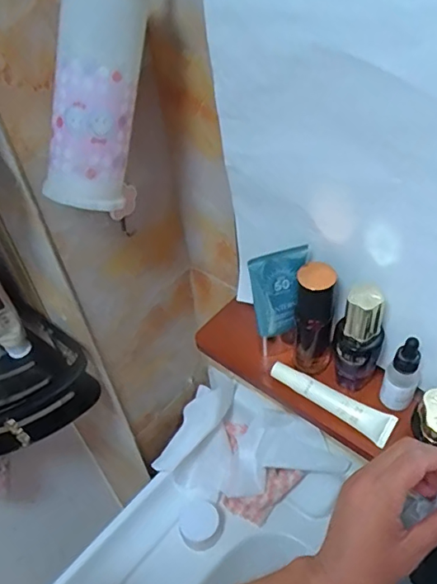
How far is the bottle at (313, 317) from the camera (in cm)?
45.3
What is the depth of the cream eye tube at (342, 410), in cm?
46.0
